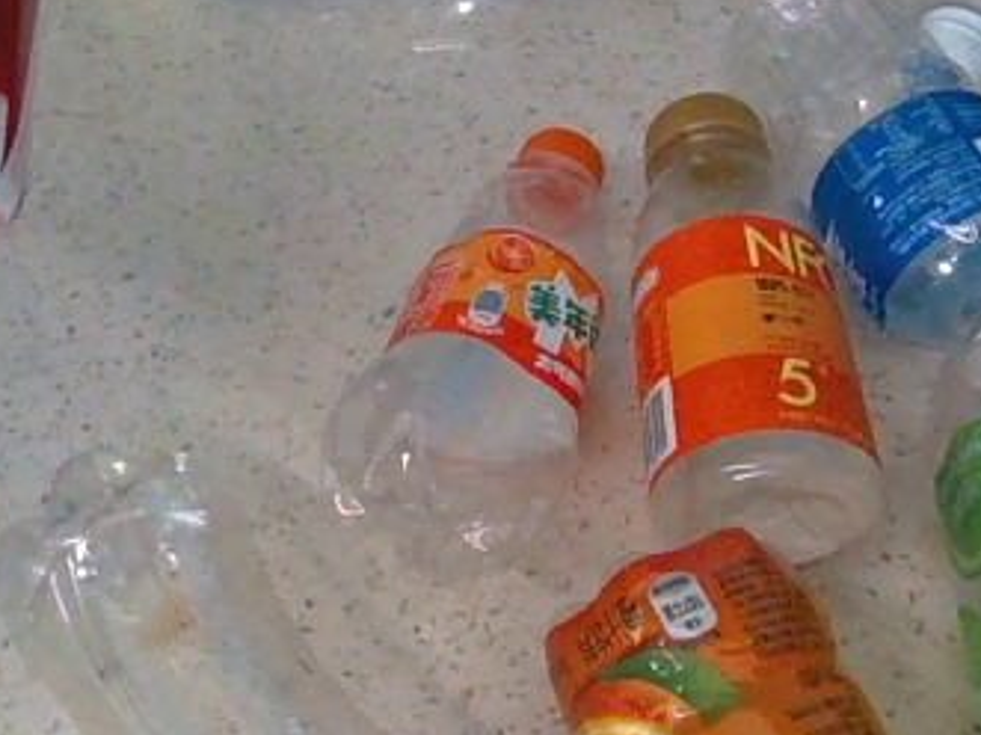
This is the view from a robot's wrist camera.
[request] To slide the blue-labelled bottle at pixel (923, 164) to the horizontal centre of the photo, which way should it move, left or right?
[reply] left
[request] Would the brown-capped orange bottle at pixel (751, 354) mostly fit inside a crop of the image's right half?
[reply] yes
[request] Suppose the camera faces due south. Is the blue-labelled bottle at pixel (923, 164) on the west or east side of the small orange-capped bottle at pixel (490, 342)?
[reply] west
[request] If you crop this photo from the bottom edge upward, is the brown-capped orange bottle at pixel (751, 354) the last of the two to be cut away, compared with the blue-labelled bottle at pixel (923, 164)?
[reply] no
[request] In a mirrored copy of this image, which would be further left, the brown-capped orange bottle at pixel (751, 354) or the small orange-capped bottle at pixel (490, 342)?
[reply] the brown-capped orange bottle
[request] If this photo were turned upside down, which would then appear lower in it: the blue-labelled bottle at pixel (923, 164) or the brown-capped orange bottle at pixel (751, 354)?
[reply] the blue-labelled bottle
